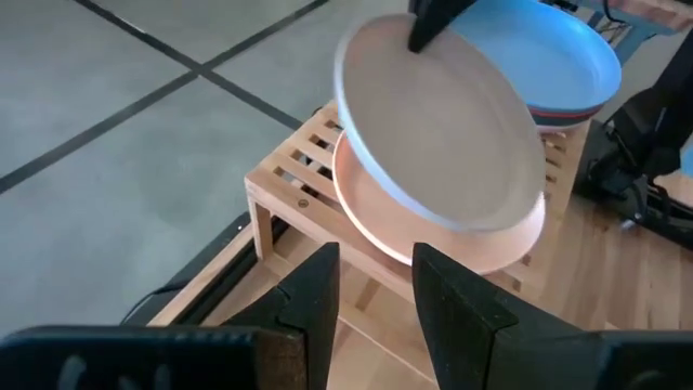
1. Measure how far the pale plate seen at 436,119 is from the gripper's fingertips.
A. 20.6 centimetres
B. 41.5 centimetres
A
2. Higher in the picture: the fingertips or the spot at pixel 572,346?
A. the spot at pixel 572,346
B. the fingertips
B
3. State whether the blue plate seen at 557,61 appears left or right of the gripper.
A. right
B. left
A
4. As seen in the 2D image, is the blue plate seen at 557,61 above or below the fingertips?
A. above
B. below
A
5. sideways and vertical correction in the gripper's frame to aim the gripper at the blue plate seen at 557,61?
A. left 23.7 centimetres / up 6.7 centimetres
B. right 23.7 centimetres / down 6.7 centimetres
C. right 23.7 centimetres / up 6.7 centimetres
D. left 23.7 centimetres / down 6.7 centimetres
C
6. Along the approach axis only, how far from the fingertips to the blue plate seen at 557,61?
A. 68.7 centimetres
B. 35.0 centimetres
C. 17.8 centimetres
B
